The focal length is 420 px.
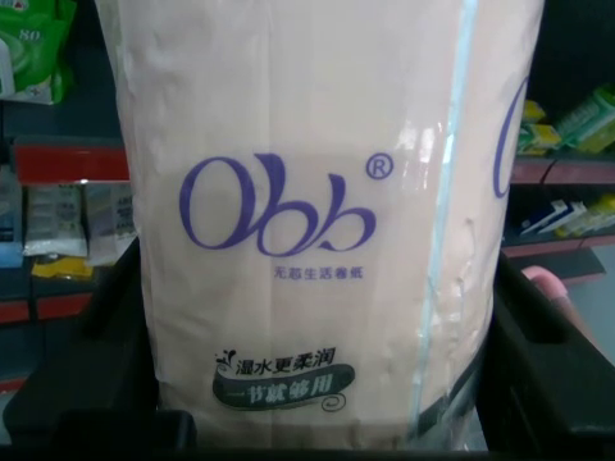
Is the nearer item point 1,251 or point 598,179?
point 1,251

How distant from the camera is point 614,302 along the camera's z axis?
2.263m

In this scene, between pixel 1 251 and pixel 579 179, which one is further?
pixel 579 179

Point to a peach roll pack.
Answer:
(313, 218)

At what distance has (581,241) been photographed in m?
1.500

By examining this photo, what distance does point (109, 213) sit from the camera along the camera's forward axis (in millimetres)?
752

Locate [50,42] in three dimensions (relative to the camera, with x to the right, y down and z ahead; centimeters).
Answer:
(-22.3, -16.3, 34.4)

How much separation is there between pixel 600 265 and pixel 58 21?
93.26 inches

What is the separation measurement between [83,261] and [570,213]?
129.5 cm

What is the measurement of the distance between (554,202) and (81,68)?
4.159ft

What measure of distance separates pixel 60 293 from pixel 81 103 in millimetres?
431

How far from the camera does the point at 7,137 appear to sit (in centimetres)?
36.9

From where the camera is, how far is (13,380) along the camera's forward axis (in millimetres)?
918

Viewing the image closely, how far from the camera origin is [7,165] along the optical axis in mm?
380

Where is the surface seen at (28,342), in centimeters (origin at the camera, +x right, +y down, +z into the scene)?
(-68.4, 27.6, 96.9)

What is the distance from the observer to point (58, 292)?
27.89 inches

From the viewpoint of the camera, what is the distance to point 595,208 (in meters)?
1.328

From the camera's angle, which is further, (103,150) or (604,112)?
(604,112)
